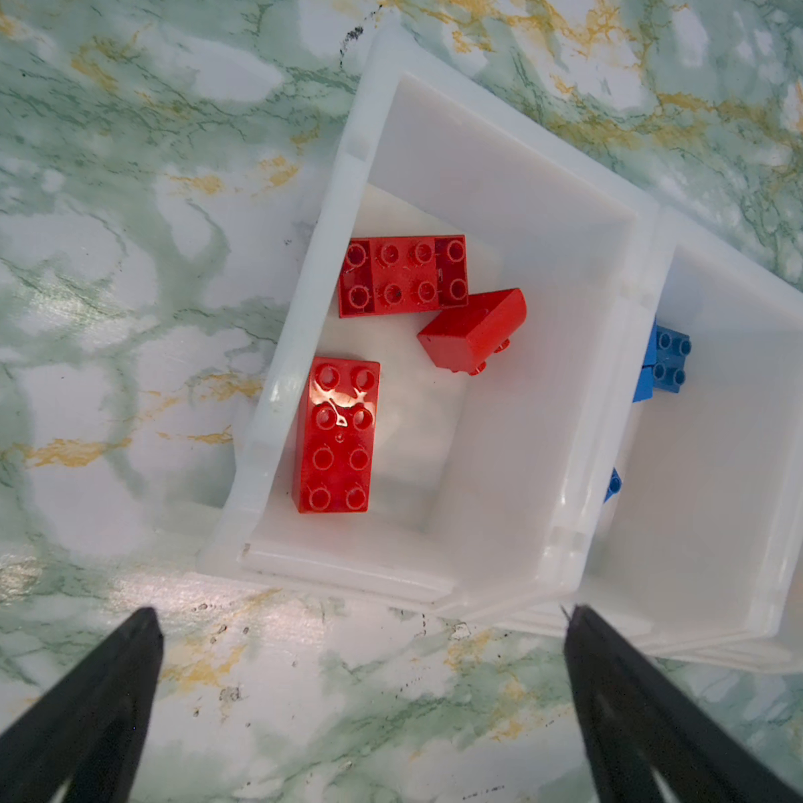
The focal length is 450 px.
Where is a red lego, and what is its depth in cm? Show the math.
Location: (340, 399)
Edges: (328, 511), (342, 359)
Apparent size = √((342 − 328)² + (511 − 359)²) = 153 px
Physical size ≈ 6.3 cm
Depth = focal length × physical size / apparent size = 450 × 6.3 / 153 = 18.5 cm
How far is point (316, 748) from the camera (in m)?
0.225
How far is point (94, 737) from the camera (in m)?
0.075
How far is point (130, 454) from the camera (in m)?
0.191
